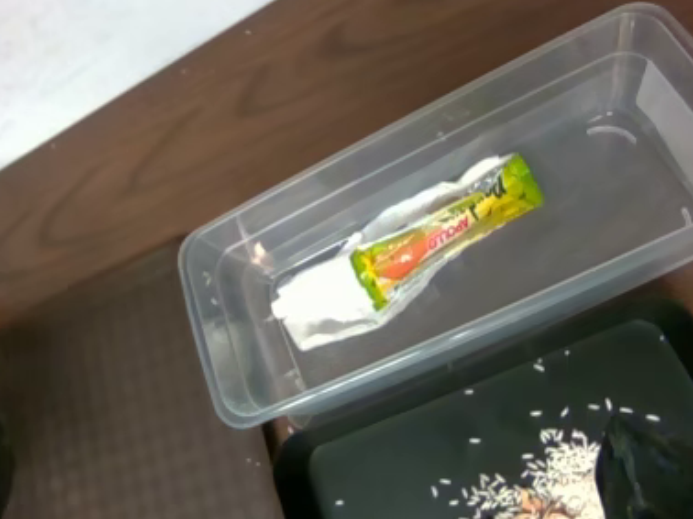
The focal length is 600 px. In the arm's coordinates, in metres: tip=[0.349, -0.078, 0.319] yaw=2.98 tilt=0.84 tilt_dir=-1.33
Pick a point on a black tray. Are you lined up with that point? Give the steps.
Black tray: pixel (629, 356)
Going straight down, the gripper lands at: (501, 450)
Error right in the picture ≈ 0.081 m
Error up in the picture ≈ 0.055 m
Picture right, in the arm's axes = (cos(yaw), sin(yaw)) = (cos(2.98), sin(2.98)) = (-0.987, 0.161)
Picture up, in the arm's axes = (-sin(yaw), cos(yaw)) = (-0.161, -0.987)
Move = error right · picture right + error up · picture up = 0.081 · (-0.987, 0.161) + 0.055 · (-0.161, -0.987) = (-0.089, -0.041) m
Goal = tip + move = (0.349, -0.078) + (-0.089, -0.041) = (0.260, -0.119) m
Distance to move = √((-0.089)² + (-0.041)²) = 0.098 m
Lined up (within 0.02 m)? 0.098 ≥ 0.02, so no
